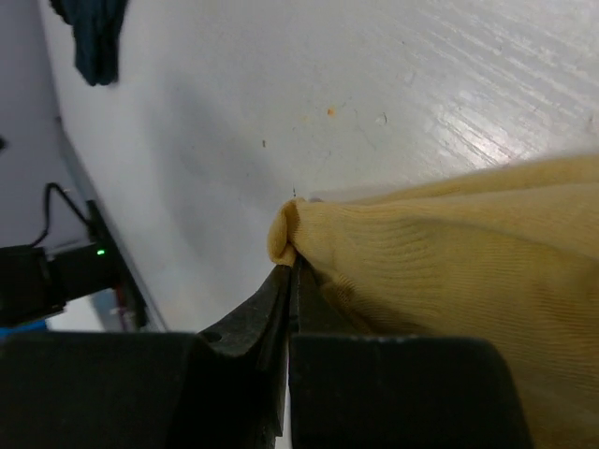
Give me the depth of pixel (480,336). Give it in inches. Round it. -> Roughly 3 inches
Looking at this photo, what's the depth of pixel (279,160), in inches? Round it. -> Roughly 6 inches
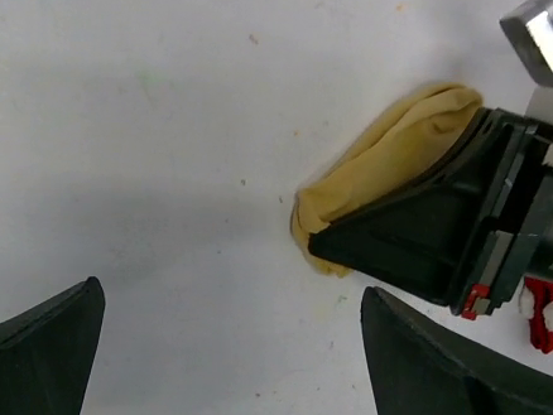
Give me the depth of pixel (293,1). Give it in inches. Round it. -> Roughly 11 inches
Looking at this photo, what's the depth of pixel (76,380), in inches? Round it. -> Roughly 5 inches
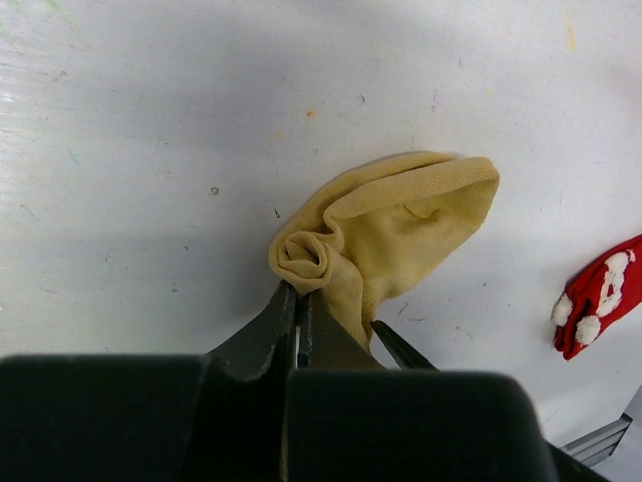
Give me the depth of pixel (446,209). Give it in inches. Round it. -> Roughly 7 inches
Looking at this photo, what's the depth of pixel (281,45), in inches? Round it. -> Roughly 5 inches
